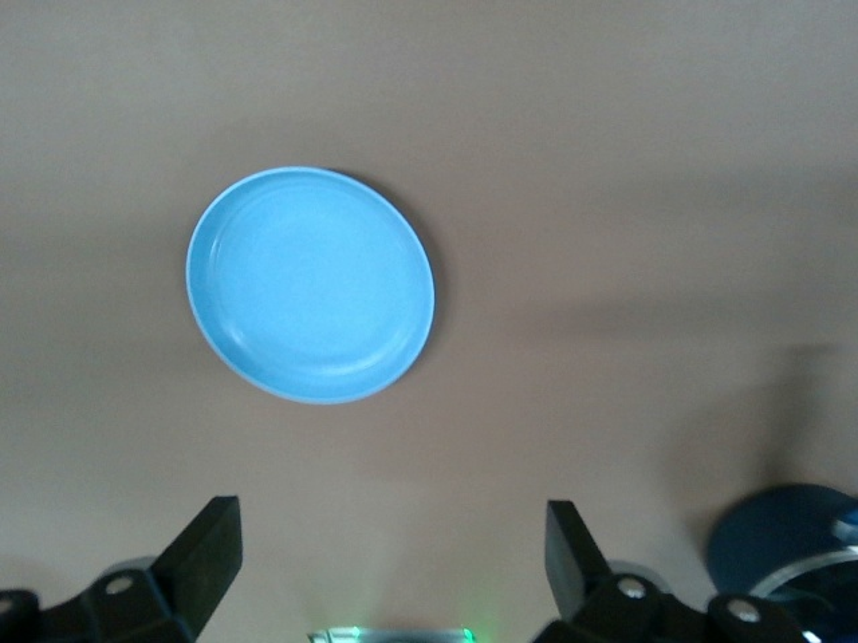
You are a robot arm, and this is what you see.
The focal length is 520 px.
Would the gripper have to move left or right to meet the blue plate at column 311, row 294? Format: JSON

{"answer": "left"}

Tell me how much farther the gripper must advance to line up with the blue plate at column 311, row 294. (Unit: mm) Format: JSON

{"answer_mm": 277}

